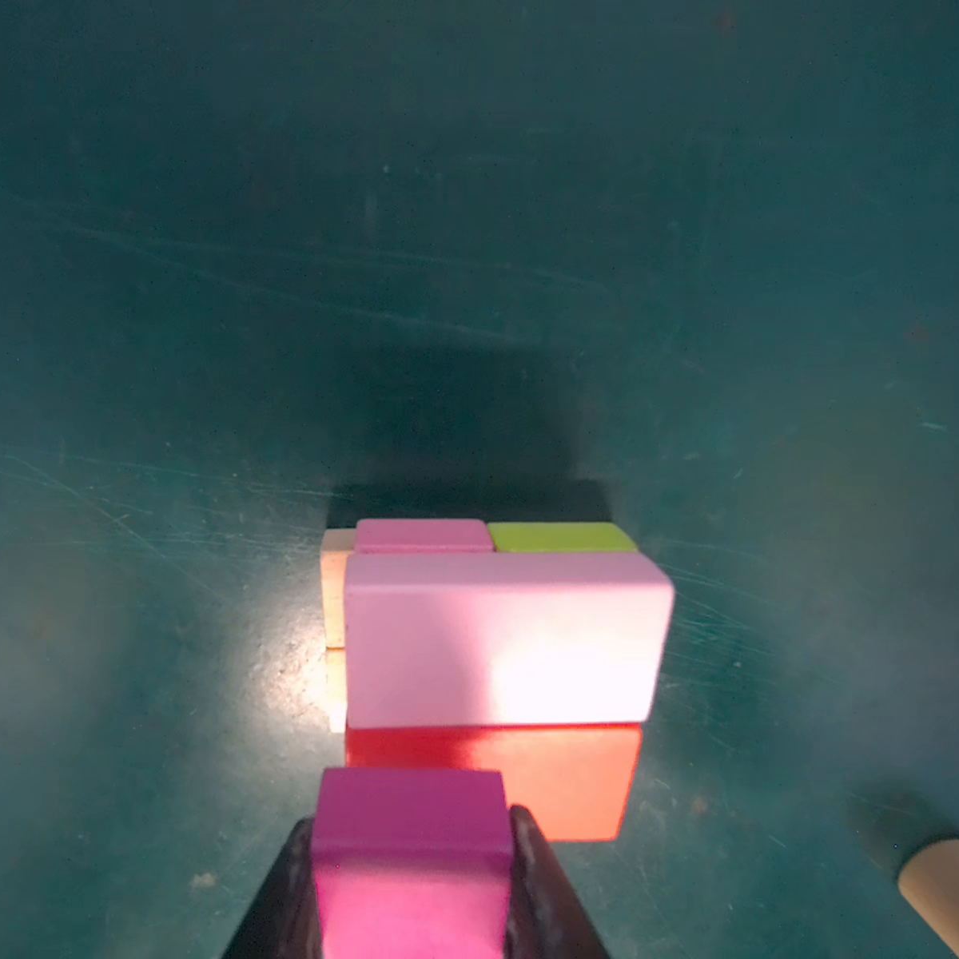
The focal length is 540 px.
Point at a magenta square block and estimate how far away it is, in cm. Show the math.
Position in the image: (411, 873)
Endpoints: (312, 863), (512, 863)
Size in the image = 512 − 312 = 200 px
True size ≈ 3.0 cm
Distance = focal length × true size ÷ size in the image = 540 × 3.0 ÷ 200 = 8.1 cm
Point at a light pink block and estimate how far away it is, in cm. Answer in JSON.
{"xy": [507, 641], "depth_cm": 10.0}
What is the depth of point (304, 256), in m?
0.117
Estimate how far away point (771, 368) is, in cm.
12.9
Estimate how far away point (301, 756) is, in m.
0.164
